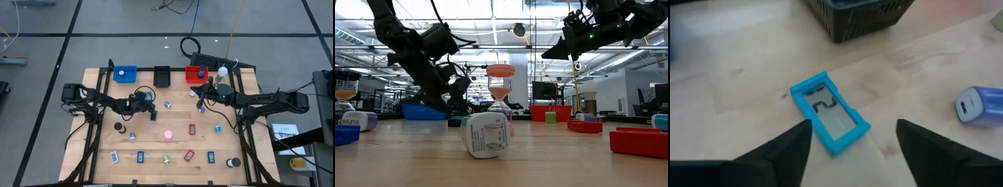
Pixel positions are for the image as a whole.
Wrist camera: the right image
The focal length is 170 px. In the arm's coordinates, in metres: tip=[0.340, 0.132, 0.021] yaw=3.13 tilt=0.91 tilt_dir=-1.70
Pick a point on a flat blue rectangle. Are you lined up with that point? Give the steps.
Flat blue rectangle: pixel (828, 112)
Going straight down, the gripper lands at: (849, 131)
Offset right in the picture ≈ -0.015 m
Offset up in the picture ≈ 0.016 m
Picture right, in the arm's axes = (cos(yaw), sin(yaw)) = (cos(3.13), sin(3.13)) = (-1.000, 0.012)
Picture up, in the arm's axes = (-sin(yaw), cos(yaw)) = (-0.012, -1.000)
Move = offset right × picture right + offset up × picture up = -0.015 × (-1.000, 0.012) + 0.016 × (-0.012, -1.000) = (0.015, -0.016) m
Goal = tip + move = (0.340, 0.132) + (0.015, -0.016) = (0.355, 0.116) m
Distance to move = √(0.015² + (-0.016)²) = 0.022 m
Lined up (within 0.02 m)? 0.022 ≥ 0.02, so no
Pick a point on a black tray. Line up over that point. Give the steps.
Black tray: pixel (857, 18)
Going straight down, the gripper lands at: (849, 131)
Offset right in the picture ≈ 0.008 m
Offset up in the picture ≈ 0.101 m
Picture right, in the arm's axes = (cos(yaw), sin(yaw)) = (cos(3.13), sin(3.13)) = (-1.000, 0.012)
Picture up, in the arm's axes = (-sin(yaw), cos(yaw)) = (-0.012, -1.000)
Move = offset right × picture right + offset up × picture up = 0.008 × (-1.000, 0.012) + 0.101 × (-0.012, -1.000) = (-0.009, -0.101) m
Goal = tip + move = (0.340, 0.132) + (-0.009, -0.101) = (0.331, 0.031) m
Distance to move = √((-0.009)² + (-0.101)²) = 0.101 m
Already lined up (within 0.02 m)? 0.101 ≥ 0.02, so no
